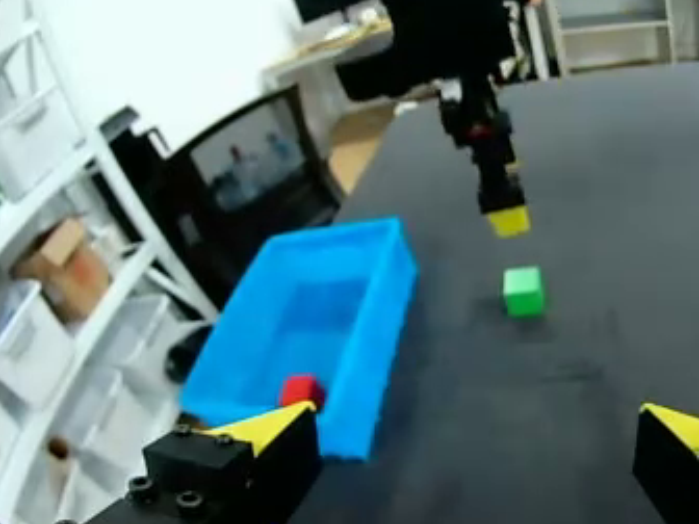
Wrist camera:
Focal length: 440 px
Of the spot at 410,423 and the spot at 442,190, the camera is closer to the spot at 410,423.
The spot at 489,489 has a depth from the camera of twenty-six centimetres.
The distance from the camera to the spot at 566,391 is twenty-nine centimetres.
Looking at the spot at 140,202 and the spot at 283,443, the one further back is the spot at 140,202.
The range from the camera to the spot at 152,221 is one hundred forty-seven centimetres.
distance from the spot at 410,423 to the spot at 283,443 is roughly twenty-six centimetres
